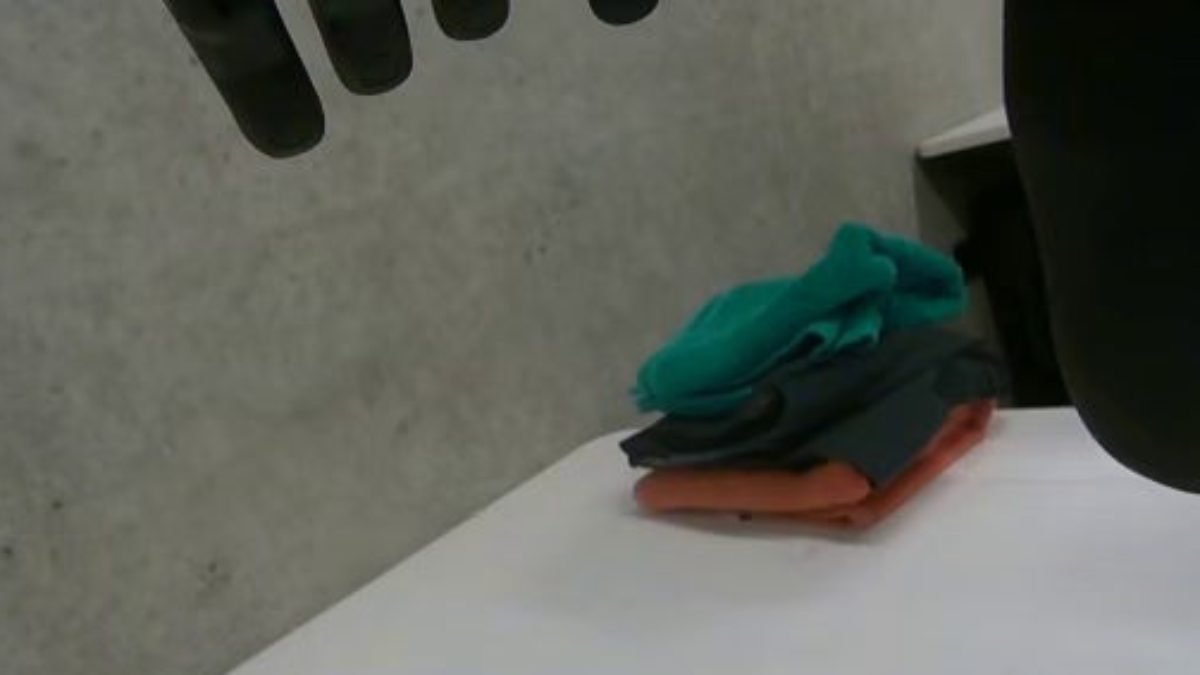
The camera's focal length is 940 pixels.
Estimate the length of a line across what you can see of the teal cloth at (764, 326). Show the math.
True size ≈ 23.7 cm
Opposite edges: (637, 379), (939, 254)
Apparent size = sqrt((939 - 637)^2 + (379 - 254)^2) = 327 px
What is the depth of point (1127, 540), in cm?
51.7
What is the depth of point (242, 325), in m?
0.74
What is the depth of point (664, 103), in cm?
117.6
